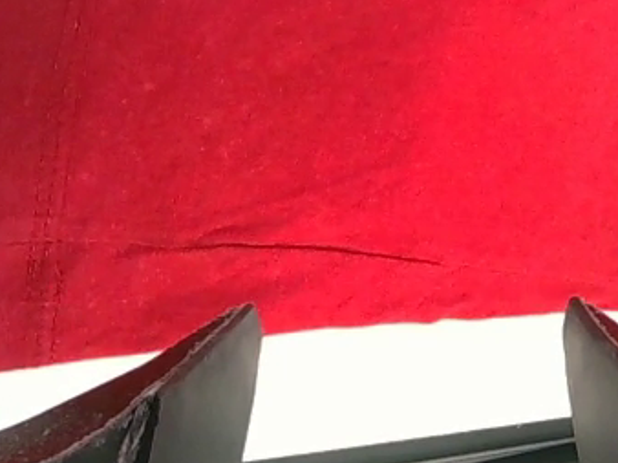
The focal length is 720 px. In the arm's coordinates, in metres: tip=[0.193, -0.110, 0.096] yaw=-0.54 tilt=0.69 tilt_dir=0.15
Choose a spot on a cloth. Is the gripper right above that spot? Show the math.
Cloth: at (333, 57)
Going straight down, the gripper lands at: (252, 185)
Gap right in the picture: about 0.029 m
Gap up in the picture: about 0.036 m
Picture right, in the arm's axes = (cos(yaw), sin(yaw)) = (cos(-0.54), sin(-0.54)) = (0.858, -0.514)
Picture up, in the arm's axes = (-sin(yaw), cos(yaw)) = (0.514, 0.858)
Move = gap right * picture right + gap up * picture up = 0.029 * (0.858, -0.514) + 0.036 * (0.514, 0.858) = (0.043, 0.016) m
Target = tip + move = (0.193, -0.110) + (0.043, 0.016) = (0.236, -0.094) m
Length of the move = sqrt(0.043^2 + 0.016^2) = 0.046 m
Lined up (within 0.02 m)? 0.046 >= 0.02, so no
